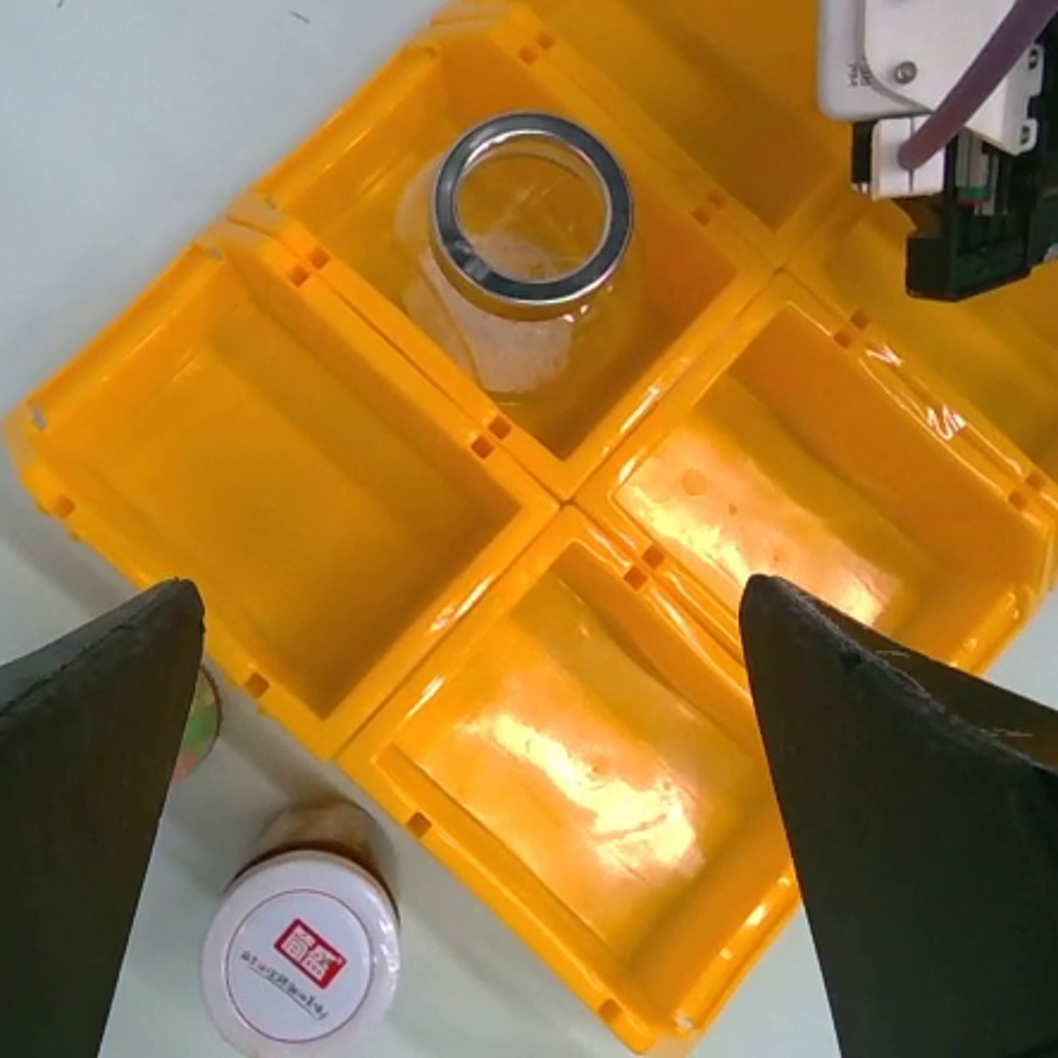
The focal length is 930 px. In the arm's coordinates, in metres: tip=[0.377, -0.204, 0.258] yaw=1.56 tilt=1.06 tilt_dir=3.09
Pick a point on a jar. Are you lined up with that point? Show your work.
Jar: pixel (299, 956)
Going straight down, the gripper lands at: (434, 631)
Error right in the image ≈ -0.041 m
Error up in the image ≈ -0.097 m
Image right, in the arm's axes = (cos(yaw), sin(yaw)) = (cos(1.56), sin(1.56)) = (0.011, 1.000)
Image up, in the arm's axes = (-sin(yaw), cos(yaw)) = (-1.000, 0.011)
Move = error right × image right + error up × image up = -0.041 × (0.011, 1.000) + (-0.097) × (-1.000, 0.011) = (0.097, -0.042) m
Goal = tip + move = (0.377, -0.204) + (0.097, -0.042) = (0.474, -0.246) m
Distance to move = √(0.097² + (-0.042)²) = 0.106 m
Lined up (within 0.02 m)? 0.106 ≥ 0.02, so no
